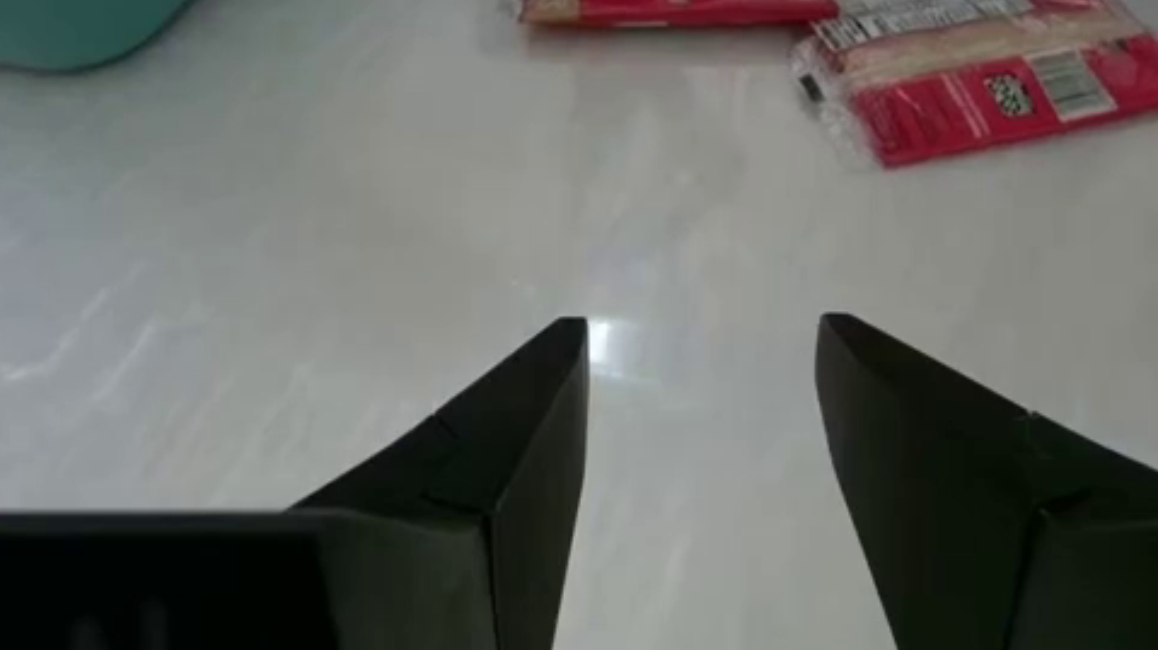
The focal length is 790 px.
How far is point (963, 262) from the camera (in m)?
0.310
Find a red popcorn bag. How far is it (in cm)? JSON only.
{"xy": [973, 68], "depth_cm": 36.4}
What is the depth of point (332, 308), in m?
0.298
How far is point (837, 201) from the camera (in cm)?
33.1
